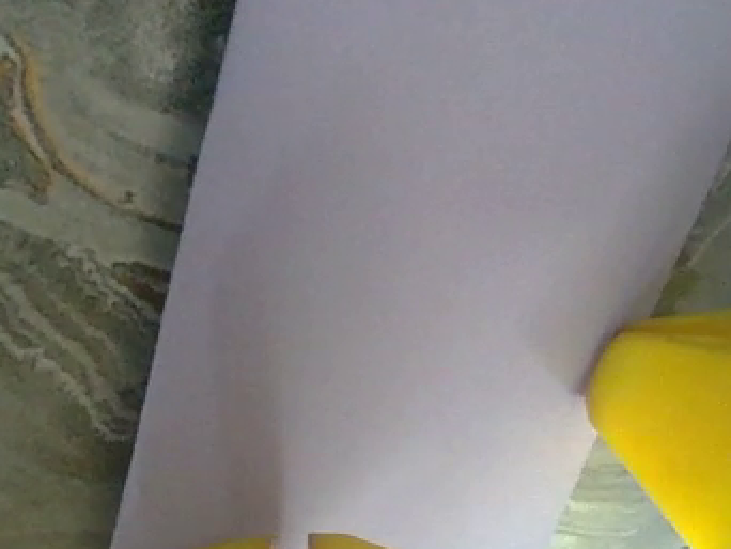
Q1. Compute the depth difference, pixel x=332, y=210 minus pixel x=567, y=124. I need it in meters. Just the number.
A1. -0.02

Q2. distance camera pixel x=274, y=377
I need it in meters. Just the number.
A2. 0.09

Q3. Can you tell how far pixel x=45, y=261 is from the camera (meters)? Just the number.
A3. 0.07

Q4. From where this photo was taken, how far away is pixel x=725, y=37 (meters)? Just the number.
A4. 0.12

